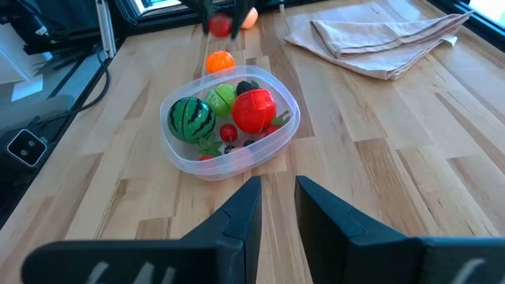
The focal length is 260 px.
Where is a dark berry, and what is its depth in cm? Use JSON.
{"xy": [245, 87], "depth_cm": 33.4}
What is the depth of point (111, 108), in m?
0.442
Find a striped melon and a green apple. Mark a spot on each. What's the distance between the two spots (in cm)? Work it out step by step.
Striped melon: at (192, 117), depth ≈ 30.3 cm
Green apple: at (222, 95), depth ≈ 32.8 cm
Difference in the image plane ≈ 4.4 cm
Depth difference = 32.8 - 30.3 = 2.5 cm
Straight-line distance = sqrt(difference in the image plane^2 + depth difference^2) = sqrt(4.4^2 + 2.5^2) = 5.1 cm
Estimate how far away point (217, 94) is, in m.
0.329
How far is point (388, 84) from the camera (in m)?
0.382
